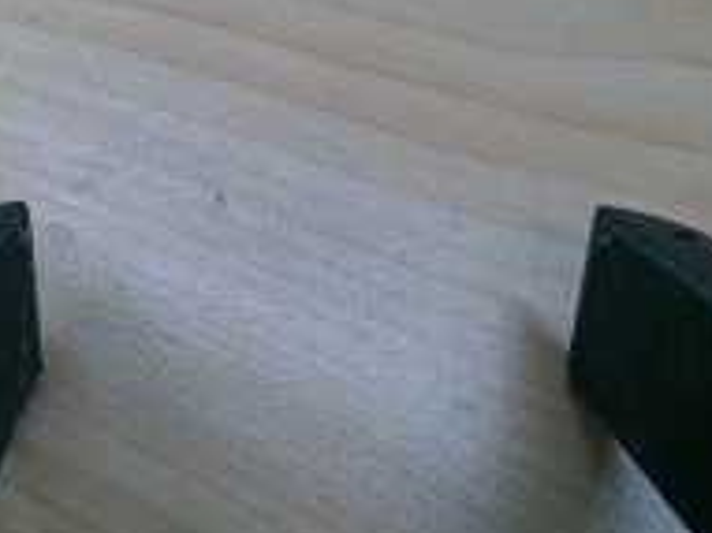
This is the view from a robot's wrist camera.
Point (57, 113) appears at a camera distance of 0.12 metres.
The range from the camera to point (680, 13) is 0.14 metres.
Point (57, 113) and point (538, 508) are 0.09 metres apart.
